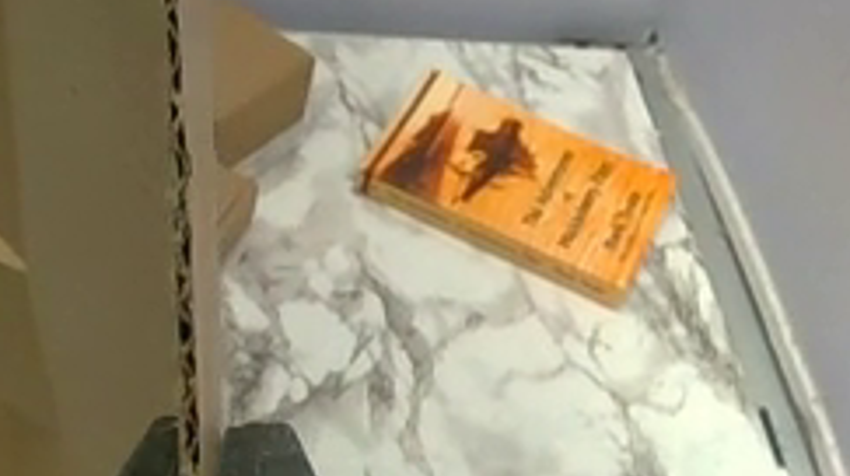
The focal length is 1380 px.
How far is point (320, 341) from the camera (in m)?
0.772
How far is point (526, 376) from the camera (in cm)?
77.4
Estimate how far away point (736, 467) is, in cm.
75.2
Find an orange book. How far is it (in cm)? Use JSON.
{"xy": [480, 169], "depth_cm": 85.2}
